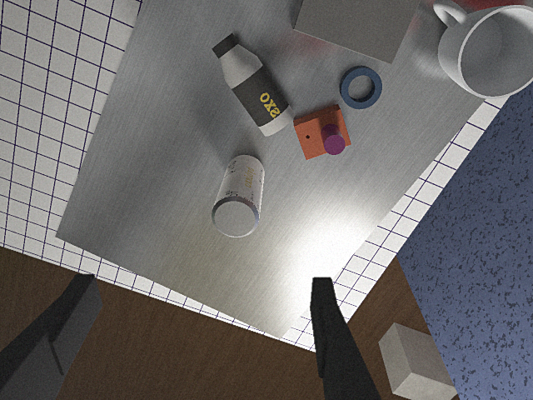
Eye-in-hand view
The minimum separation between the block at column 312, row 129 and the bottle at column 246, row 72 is 0.011m.
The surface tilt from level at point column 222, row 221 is 0 degrees.
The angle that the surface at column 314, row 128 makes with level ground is 0 degrees.
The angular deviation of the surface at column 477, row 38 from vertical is 90 degrees.
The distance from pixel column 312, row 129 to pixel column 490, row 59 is 0.223m.
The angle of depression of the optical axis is 63 degrees.
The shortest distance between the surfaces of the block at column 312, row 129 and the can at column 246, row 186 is 0.060m.
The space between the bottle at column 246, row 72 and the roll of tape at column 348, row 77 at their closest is 0.060m.
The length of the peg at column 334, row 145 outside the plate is 0.046m.
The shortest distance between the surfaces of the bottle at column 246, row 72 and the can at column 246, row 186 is 0.041m.
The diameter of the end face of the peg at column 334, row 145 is 0.025m.
